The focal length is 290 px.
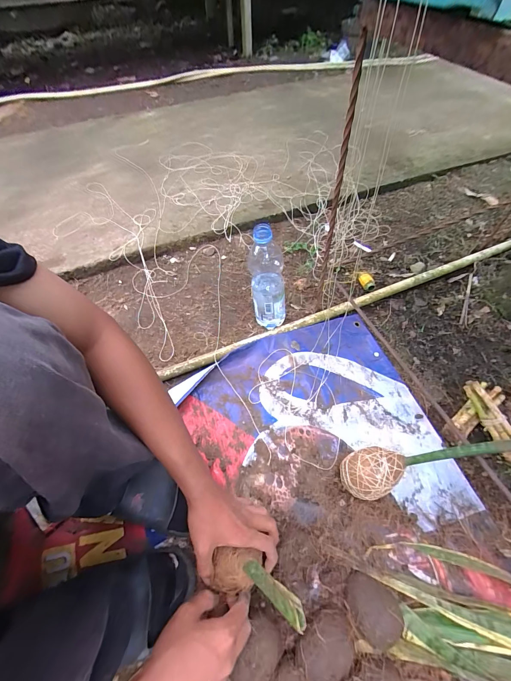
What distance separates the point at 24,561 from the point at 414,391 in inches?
28.25

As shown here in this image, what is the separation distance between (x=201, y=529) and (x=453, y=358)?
1.884 ft

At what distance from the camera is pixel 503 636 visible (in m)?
0.36

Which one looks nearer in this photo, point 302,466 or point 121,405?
point 121,405

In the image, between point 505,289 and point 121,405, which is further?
point 505,289

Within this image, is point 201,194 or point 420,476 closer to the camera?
point 420,476

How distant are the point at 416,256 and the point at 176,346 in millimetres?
658

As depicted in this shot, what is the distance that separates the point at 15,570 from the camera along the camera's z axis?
1.435ft

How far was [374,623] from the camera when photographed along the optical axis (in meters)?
0.35

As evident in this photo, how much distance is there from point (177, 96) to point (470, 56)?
1.79 meters

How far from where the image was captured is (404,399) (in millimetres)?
557

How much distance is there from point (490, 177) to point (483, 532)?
1081 millimetres

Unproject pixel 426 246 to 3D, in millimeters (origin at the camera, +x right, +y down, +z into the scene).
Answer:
(466, -257, 790)

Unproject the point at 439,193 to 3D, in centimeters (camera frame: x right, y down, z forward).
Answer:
(59.0, -47.1, 93.1)

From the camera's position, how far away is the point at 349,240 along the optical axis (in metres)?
0.83

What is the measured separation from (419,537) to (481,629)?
10.5 cm

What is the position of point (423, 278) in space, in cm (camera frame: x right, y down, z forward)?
(40.3, -15.0, 69.9)

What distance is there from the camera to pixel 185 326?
0.68 m

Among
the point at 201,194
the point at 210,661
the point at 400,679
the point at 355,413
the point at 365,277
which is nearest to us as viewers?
the point at 210,661

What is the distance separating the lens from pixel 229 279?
0.76 m

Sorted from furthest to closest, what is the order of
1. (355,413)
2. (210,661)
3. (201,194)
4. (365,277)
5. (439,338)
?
(201,194) → (365,277) → (439,338) → (355,413) → (210,661)

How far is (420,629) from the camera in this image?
377 mm

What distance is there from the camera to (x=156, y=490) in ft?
1.39
